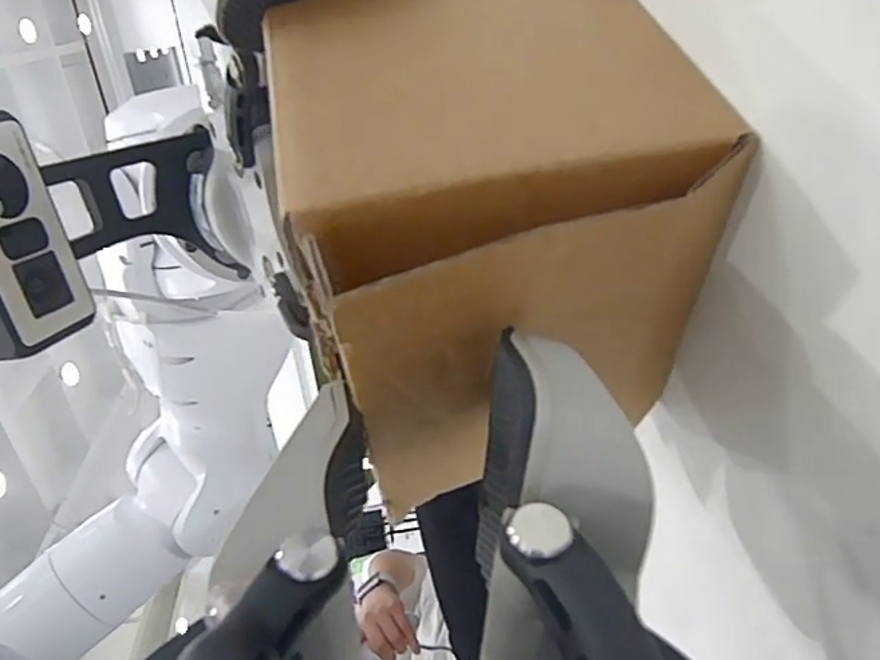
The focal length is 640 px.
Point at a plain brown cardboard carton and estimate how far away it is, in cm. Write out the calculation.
Pixel: (497, 149)
Edge pixels: (298, 271), (750, 132)
Size in the image = √((750 − 298)² + (271 − 132)²) = 473 px
True size ≈ 7.8 cm
Distance = focal length × true size / size in the image = 640 × 7.8 / 473 = 10.6 cm
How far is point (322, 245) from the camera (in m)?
0.102
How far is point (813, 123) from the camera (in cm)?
8.9
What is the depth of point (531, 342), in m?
0.113
